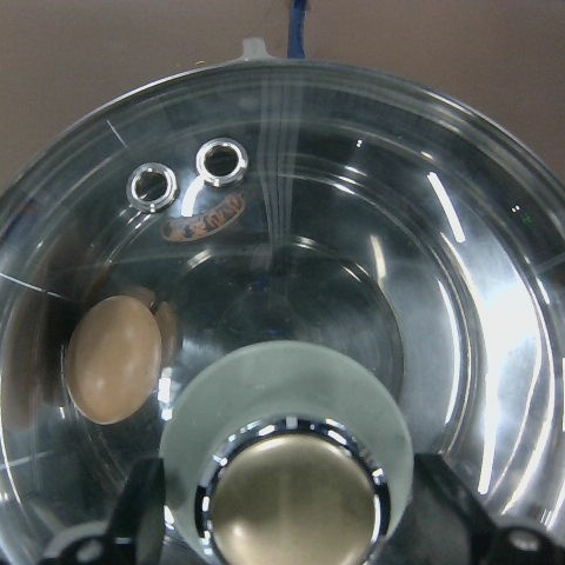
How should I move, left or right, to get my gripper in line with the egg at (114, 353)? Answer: left
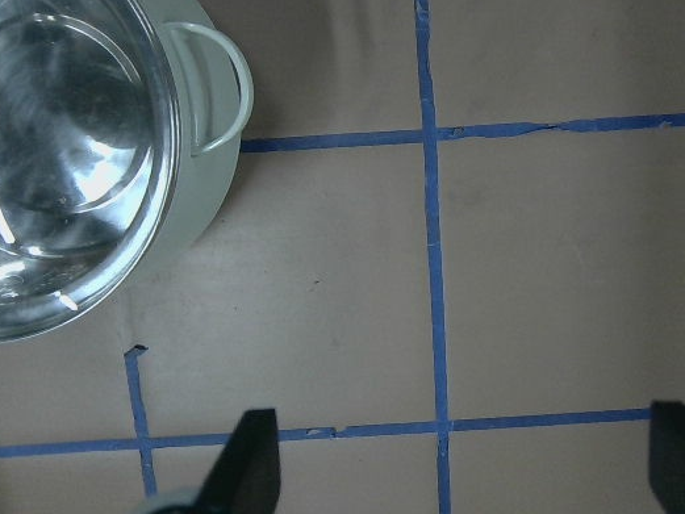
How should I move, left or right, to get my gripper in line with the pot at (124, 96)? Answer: left
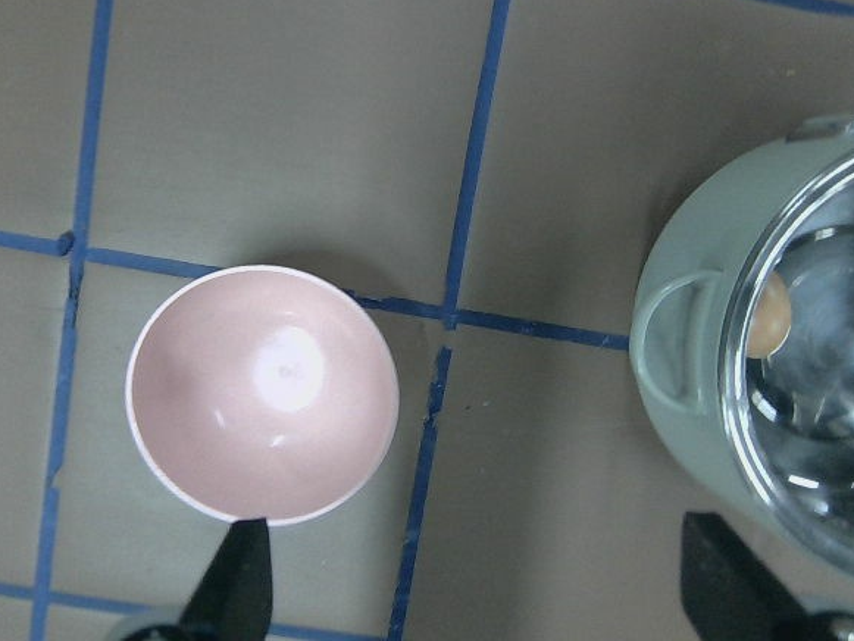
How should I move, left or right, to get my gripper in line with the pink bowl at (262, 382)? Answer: left
